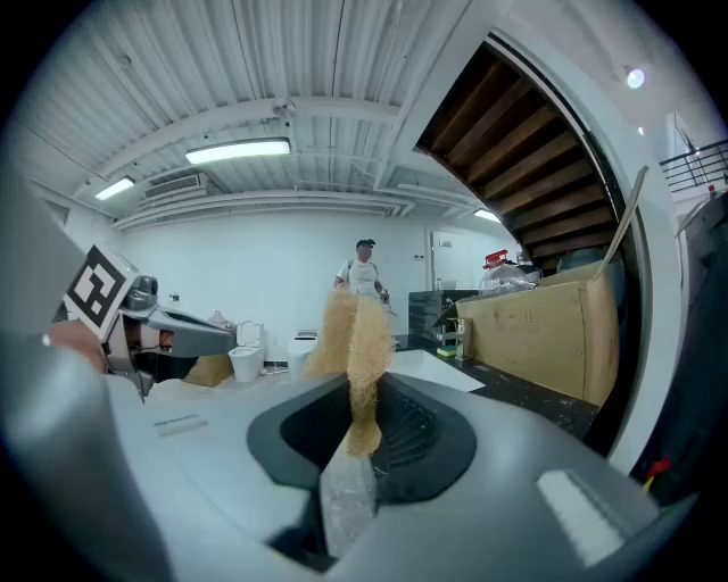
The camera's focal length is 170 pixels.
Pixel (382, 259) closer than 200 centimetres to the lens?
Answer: no
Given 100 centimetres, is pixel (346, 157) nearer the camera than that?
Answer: no
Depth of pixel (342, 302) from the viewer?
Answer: Looks like 12 centimetres.
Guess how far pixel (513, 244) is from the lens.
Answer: 326 centimetres, roughly.
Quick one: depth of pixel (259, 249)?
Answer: About 243 centimetres.
